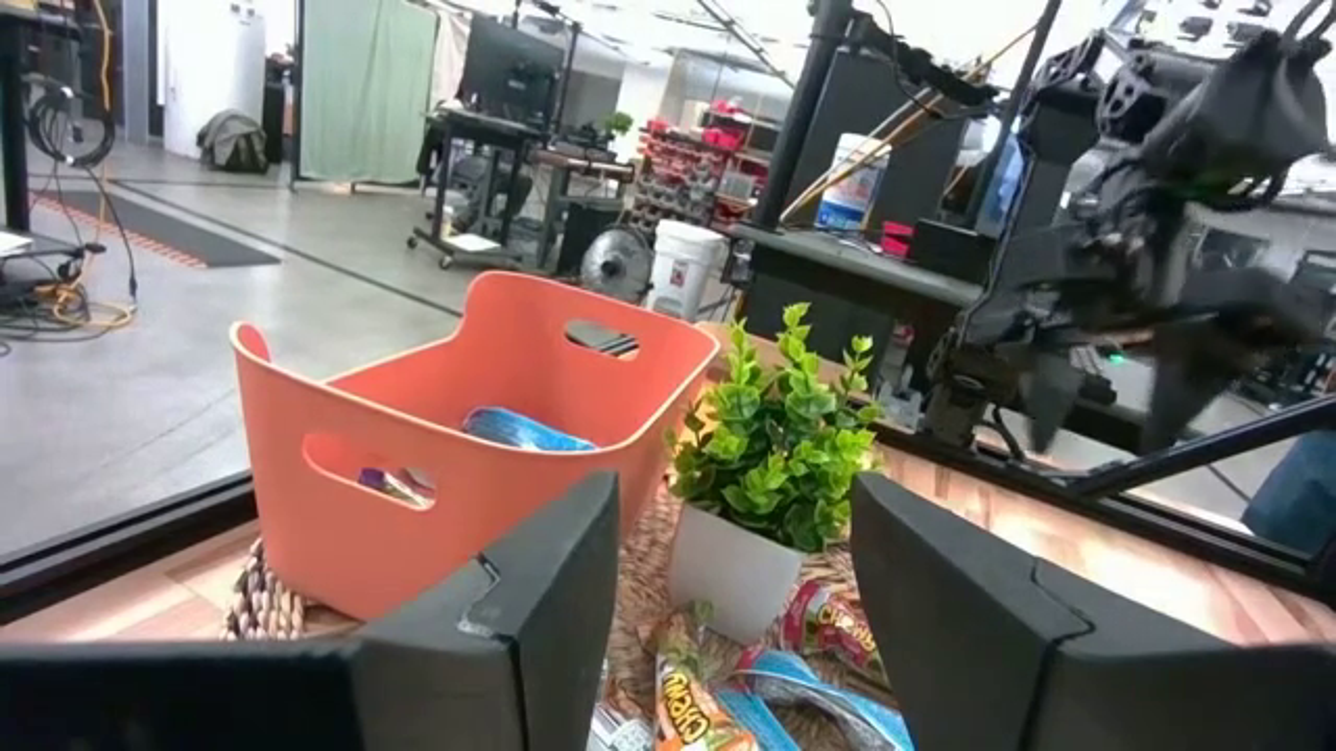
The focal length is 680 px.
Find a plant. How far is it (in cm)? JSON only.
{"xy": [767, 468], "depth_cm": 31.5}
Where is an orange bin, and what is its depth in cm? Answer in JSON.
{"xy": [360, 549], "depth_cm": 29.9}
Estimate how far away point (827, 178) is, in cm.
131.7
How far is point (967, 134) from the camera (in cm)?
136.3
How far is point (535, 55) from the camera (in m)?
3.458
